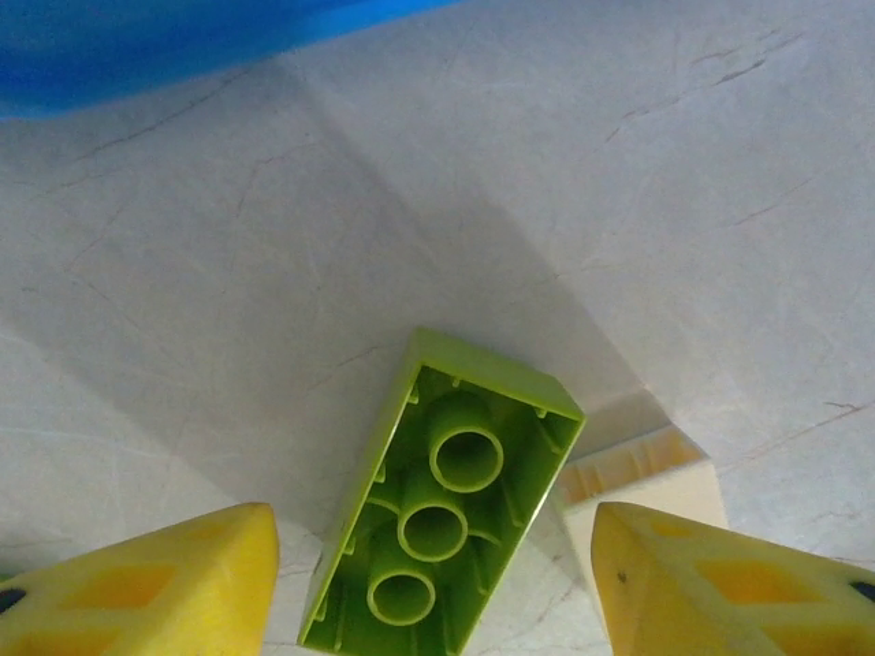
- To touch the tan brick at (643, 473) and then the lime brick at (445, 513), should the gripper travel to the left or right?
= left
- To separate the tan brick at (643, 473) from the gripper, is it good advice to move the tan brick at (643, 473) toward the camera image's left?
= no
